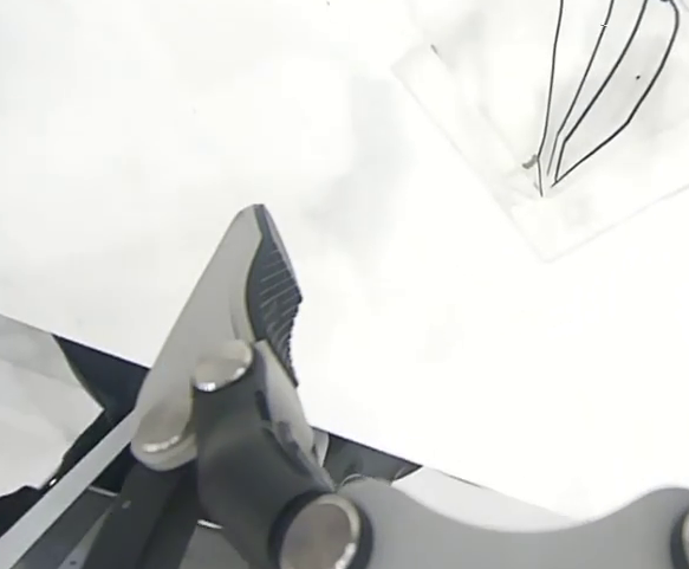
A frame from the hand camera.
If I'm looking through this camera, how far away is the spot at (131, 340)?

337 mm or so.

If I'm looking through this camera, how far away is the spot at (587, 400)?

281 mm or so.

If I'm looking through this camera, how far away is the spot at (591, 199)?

205 mm or so.

